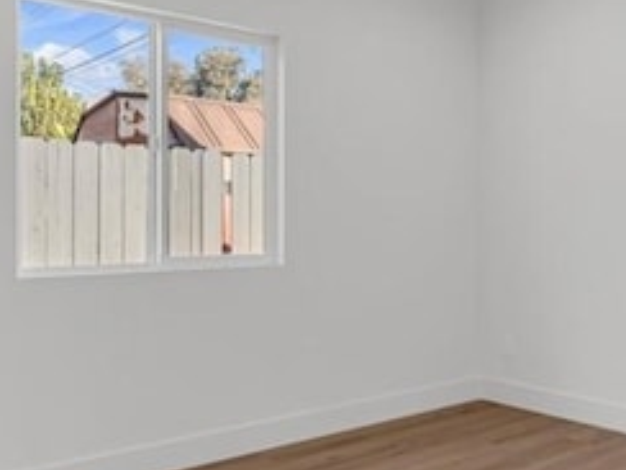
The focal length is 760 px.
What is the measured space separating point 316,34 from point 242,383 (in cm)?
188

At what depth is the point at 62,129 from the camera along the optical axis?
362cm

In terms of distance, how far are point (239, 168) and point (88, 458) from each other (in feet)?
4.99

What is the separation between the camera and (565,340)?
4.29m

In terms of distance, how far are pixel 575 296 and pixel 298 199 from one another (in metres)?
1.67

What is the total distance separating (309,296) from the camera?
4.18 m

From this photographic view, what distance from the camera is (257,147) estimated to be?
13.7 ft

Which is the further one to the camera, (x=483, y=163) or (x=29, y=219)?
(x=483, y=163)

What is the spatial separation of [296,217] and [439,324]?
1215mm

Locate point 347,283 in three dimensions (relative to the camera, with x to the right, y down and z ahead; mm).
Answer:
(220, 272, 4317)

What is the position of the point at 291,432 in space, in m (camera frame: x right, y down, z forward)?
(-0.08, 1.03, 4.10)

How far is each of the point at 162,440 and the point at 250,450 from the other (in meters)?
0.45

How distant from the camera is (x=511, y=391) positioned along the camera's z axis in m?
4.63

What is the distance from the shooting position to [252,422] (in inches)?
157

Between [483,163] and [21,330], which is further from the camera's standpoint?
[483,163]

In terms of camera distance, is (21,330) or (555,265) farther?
(555,265)

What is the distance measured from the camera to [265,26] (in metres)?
4.04

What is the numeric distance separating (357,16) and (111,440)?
2.51 metres

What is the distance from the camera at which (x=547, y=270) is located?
14.4 ft

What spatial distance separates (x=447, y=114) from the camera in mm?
4718

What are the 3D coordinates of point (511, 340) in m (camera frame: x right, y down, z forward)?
(1.26, 0.67, 4.65)
